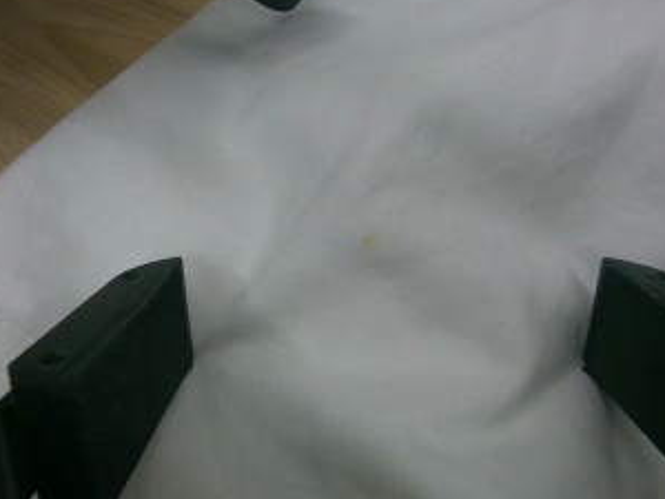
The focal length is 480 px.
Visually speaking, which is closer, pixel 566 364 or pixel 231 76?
pixel 566 364

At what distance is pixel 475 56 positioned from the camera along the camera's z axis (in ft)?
0.441

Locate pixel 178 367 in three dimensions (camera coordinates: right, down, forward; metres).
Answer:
(-0.028, 0.021, 0.087)

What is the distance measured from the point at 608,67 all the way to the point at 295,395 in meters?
0.125

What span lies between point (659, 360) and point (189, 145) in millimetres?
108

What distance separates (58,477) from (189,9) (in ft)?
0.475

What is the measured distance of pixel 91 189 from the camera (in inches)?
4.41

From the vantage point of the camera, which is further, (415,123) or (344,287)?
(415,123)

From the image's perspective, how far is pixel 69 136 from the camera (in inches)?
4.82

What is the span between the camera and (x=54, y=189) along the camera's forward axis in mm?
112

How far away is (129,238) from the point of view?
4.10 inches

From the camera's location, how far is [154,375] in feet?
0.258

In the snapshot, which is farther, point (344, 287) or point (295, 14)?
point (295, 14)

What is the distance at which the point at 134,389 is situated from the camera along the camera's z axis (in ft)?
0.238

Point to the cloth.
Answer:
[411,185]

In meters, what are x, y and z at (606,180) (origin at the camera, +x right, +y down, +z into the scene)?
(0.069, -0.017, 0.118)

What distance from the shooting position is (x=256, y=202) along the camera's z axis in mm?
109

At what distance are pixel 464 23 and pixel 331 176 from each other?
0.260ft
